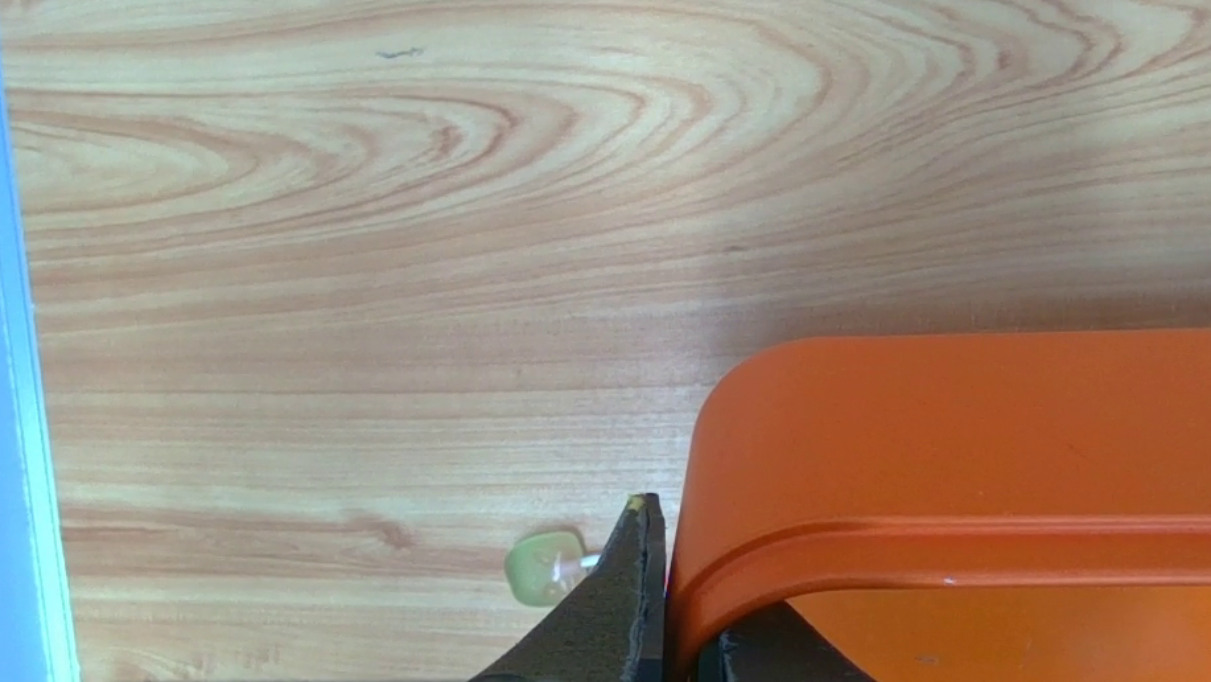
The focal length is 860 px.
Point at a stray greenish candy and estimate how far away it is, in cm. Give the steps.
Position in the image: (546, 563)
Opposite edges: (515, 595), (576, 534)
Size in pixels = sqrt((576 - 515)^2 + (595 - 534)^2) = 86 px
Physical size ≈ 2.5 cm
Depth = focal length * physical size / size in pixels = 860 * 2.5 / 86 = 25.0 cm
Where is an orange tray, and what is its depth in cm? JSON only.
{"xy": [1132, 517], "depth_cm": 8.9}
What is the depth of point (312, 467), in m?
0.255
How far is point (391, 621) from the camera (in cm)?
25.7
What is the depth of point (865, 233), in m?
0.224
